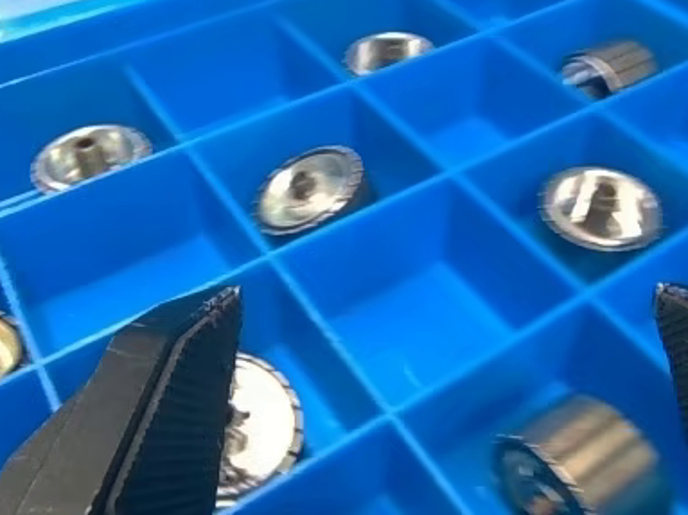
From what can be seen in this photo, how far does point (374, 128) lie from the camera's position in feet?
0.737

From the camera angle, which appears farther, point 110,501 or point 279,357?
point 279,357

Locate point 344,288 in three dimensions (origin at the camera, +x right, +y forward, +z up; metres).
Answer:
(0.000, 0.205, -0.009)

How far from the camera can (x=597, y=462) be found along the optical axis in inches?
5.91

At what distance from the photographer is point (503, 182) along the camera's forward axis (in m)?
0.212

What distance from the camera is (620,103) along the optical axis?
21.8cm

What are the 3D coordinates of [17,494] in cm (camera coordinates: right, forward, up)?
(-2.9, 6.4, -2.1)

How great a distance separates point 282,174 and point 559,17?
11.9 cm

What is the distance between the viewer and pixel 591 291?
171 mm

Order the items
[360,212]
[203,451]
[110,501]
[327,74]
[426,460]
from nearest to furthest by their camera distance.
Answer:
[110,501]
[203,451]
[426,460]
[360,212]
[327,74]

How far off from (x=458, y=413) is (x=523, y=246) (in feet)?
0.157

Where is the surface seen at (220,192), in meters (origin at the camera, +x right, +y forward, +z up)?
(-0.035, 0.202, 0.019)

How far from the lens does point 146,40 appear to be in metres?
0.235

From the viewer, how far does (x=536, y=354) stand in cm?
17.3

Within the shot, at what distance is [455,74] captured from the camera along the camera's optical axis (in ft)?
0.795

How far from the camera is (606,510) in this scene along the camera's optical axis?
14.5 centimetres

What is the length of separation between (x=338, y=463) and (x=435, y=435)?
0.094 ft

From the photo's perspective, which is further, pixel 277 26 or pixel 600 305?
pixel 277 26

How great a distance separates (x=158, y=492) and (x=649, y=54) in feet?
0.748

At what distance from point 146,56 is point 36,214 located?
0.072 metres

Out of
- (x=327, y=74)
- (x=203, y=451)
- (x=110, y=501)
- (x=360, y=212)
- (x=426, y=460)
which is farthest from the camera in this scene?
(x=327, y=74)

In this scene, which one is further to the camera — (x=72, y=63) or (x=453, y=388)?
(x=72, y=63)

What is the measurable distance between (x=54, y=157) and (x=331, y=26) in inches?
4.46
